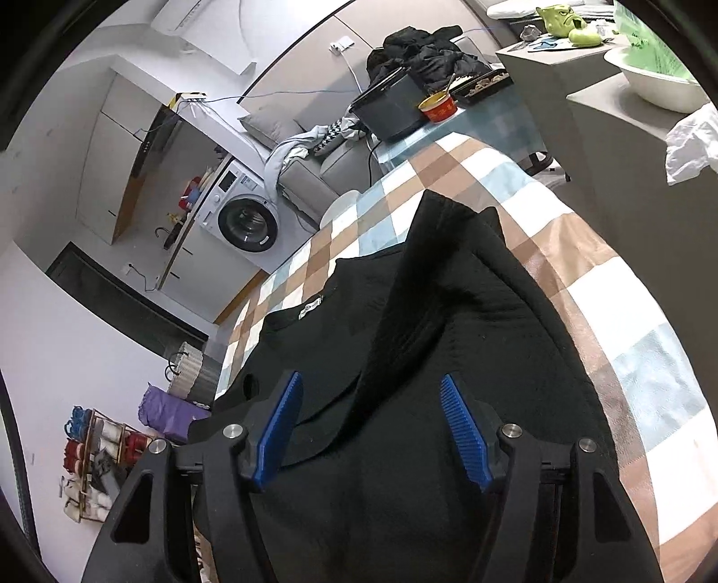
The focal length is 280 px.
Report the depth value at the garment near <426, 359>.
Around 0.20 m.
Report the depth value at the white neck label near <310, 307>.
Around 0.41 m.
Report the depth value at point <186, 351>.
Around 1.44 m.
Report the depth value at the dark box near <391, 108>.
Around 0.78 m.
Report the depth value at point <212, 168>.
Around 1.86 m.
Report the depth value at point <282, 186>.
Around 1.64 m.
